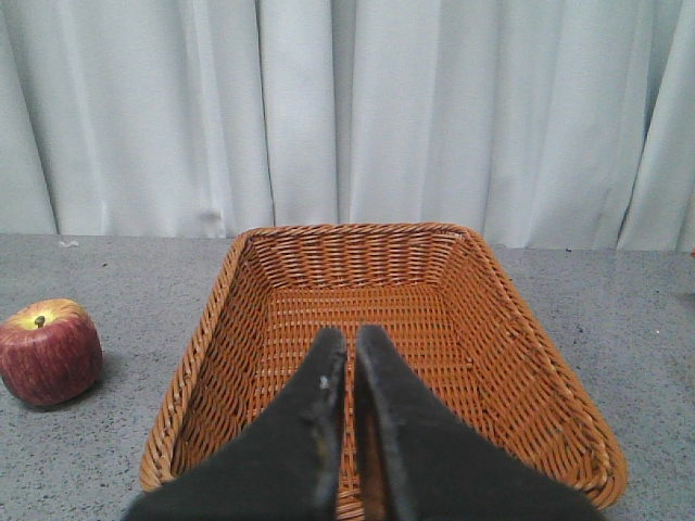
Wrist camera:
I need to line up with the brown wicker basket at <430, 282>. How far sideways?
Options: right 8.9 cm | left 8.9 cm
right 8.9 cm
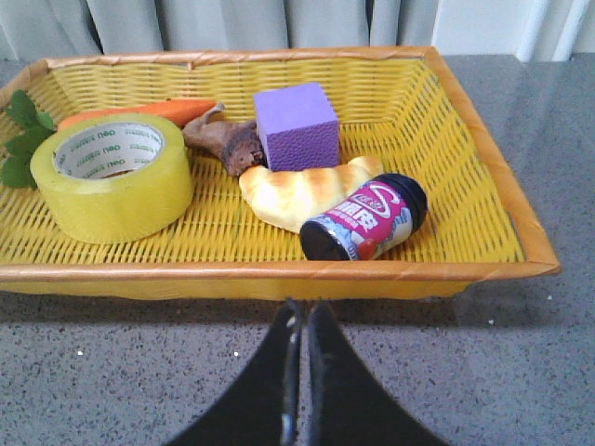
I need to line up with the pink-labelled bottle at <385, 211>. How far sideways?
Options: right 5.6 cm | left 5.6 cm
right 5.6 cm
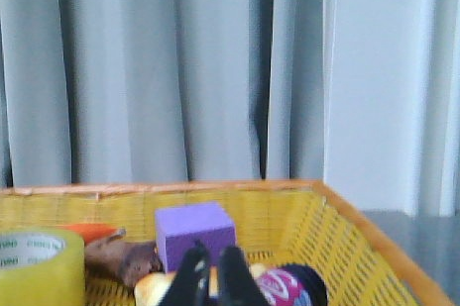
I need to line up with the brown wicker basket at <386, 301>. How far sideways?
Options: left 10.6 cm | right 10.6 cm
right 10.6 cm
